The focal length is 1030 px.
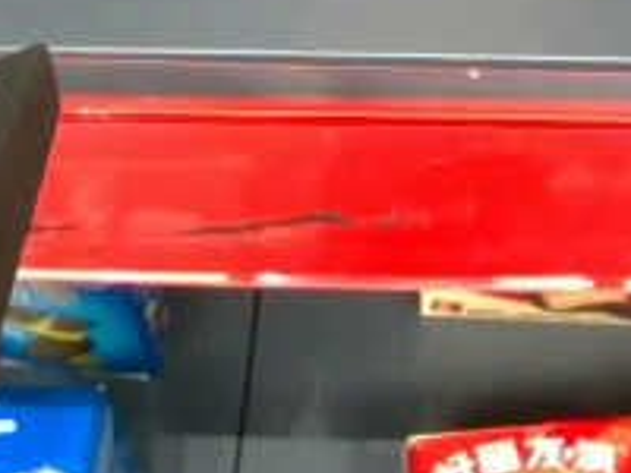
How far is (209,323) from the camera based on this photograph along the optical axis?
65.0 centimetres

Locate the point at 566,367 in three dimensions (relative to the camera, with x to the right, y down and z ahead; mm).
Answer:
(150, 77, 614)

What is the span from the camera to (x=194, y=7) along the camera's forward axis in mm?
271

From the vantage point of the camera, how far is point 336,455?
0.60m

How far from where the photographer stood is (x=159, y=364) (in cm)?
63.6

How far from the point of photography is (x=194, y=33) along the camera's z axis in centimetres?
26.8

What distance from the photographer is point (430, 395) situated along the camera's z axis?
24.19 inches

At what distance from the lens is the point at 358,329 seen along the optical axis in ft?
2.10

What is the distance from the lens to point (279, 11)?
273 mm

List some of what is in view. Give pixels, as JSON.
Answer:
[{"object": "red shelf-edge strip", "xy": [424, 181]}]

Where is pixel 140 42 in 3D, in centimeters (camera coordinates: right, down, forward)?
(-4.5, -5.1, 26.7)
